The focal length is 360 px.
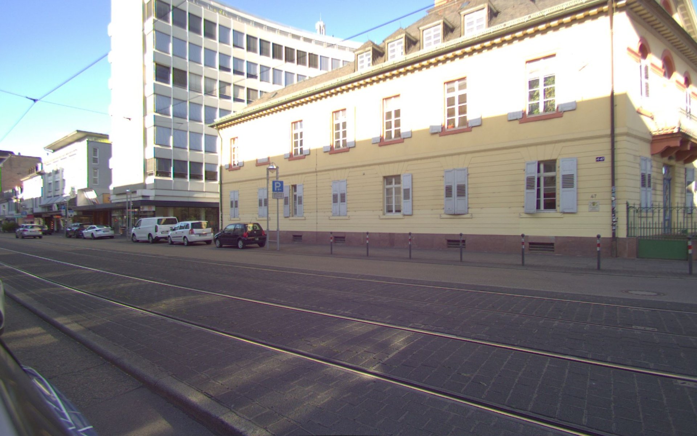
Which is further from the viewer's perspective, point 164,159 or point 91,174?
point 91,174

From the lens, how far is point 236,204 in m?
27.6

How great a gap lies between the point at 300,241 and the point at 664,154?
1842 cm

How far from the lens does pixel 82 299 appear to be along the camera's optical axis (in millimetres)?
6800

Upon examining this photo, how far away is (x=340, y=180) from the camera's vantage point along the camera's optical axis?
2090 centimetres

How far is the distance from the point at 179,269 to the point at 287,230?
12577 millimetres

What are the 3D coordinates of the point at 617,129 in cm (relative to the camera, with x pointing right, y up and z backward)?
(967, 298, -1276)

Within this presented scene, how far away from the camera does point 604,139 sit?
13070 millimetres

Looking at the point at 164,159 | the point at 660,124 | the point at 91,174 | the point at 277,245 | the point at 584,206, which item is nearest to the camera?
the point at 584,206

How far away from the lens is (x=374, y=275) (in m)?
10.00

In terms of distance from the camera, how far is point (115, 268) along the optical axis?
1166 centimetres

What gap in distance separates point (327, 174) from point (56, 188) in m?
62.2

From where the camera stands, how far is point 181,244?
89.3 feet

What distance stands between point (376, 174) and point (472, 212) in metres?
5.45

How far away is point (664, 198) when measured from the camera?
1469 cm

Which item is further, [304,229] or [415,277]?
[304,229]

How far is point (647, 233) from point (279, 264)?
13.8 metres

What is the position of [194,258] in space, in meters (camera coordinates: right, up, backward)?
(-6.52, -1.80, -15.89)

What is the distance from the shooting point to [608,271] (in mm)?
10105

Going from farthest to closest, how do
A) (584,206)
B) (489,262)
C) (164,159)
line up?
(164,159) → (584,206) → (489,262)

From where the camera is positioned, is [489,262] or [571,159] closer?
[489,262]

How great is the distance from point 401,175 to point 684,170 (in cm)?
1242

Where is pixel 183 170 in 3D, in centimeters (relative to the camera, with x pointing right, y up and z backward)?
(-1927, 548, -4386)
